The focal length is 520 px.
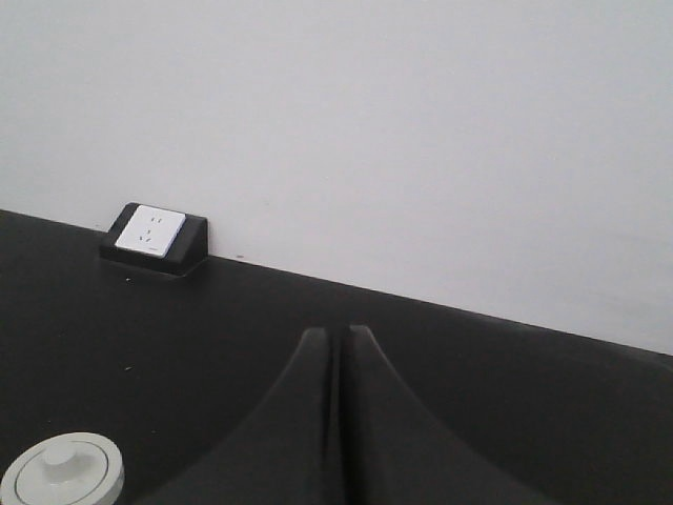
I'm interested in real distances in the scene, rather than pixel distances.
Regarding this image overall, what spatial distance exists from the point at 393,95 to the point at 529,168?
0.213m

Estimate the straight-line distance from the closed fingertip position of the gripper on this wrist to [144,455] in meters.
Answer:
0.459

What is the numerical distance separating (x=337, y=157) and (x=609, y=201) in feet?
1.255

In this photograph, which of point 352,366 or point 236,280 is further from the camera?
point 236,280

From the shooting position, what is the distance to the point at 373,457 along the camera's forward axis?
7.5 cm

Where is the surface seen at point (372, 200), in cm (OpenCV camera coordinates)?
(4.8, -5.3, 78.3)

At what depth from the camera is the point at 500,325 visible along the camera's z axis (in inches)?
30.79

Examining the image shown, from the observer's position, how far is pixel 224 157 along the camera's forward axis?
2.663 ft

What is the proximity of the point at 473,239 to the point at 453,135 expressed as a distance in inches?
6.33

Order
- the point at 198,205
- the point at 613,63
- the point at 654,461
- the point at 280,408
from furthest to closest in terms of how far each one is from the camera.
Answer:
the point at 198,205 > the point at 613,63 > the point at 654,461 > the point at 280,408

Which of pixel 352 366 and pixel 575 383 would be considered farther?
pixel 575 383

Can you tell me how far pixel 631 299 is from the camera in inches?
29.84

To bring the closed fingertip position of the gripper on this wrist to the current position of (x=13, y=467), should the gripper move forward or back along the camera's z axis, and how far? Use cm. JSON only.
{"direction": "forward", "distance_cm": 25.0}

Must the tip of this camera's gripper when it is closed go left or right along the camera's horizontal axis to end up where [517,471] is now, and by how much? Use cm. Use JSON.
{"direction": "right", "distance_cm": 18.1}

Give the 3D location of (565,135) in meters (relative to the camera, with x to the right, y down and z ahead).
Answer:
(0.296, -0.132, 0.686)

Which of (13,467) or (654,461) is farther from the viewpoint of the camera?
(654,461)

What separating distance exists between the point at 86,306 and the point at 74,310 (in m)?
0.017

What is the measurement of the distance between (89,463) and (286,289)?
0.446m

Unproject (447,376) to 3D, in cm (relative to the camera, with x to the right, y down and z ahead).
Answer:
(13.5, 18.0, 65.8)

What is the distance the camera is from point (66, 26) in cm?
78.6

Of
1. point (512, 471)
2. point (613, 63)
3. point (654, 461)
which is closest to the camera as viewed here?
point (512, 471)

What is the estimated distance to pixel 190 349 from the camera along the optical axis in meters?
0.646

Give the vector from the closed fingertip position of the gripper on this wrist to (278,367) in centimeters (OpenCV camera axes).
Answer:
(-7.8, 13.3, 51.4)

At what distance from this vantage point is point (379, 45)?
0.691m

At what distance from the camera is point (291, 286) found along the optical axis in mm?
817

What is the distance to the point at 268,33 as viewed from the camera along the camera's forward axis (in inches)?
28.28

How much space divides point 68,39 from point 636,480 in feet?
3.117
